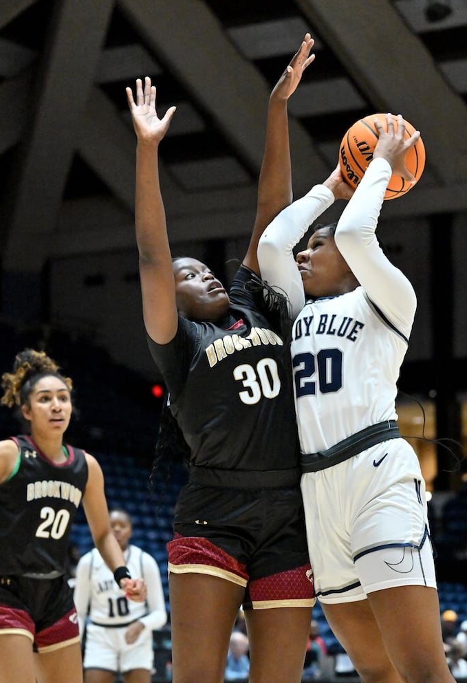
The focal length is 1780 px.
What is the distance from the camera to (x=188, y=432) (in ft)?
20.9

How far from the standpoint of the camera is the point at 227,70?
29769mm

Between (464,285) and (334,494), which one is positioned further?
(464,285)

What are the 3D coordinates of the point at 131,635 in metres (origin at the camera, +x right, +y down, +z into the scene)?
(-0.76, 2.18, 13.22)

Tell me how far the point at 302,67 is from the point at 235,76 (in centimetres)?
2288

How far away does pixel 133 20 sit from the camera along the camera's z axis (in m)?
28.0

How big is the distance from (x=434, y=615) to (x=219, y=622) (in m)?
0.77

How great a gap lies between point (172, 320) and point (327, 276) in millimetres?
882

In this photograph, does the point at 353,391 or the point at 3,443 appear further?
the point at 3,443

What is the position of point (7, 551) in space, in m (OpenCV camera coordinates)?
(-1.10, 1.02, 8.67)

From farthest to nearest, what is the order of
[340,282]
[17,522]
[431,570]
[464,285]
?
[464,285]
[17,522]
[340,282]
[431,570]

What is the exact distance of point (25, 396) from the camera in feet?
31.0

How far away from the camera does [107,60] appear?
104 feet

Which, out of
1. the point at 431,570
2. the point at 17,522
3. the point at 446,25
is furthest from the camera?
the point at 446,25

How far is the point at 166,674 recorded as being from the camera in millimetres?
16851

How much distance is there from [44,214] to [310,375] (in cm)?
2930

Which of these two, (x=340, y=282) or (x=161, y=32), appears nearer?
(x=340, y=282)

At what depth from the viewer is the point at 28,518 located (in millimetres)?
8827

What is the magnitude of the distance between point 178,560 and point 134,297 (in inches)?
1332

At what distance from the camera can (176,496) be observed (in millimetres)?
33176

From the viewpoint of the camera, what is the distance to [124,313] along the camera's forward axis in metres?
39.8

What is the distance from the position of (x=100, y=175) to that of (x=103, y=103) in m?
1.82

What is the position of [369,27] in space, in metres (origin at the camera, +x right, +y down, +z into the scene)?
(2.05, -4.74, 26.86)
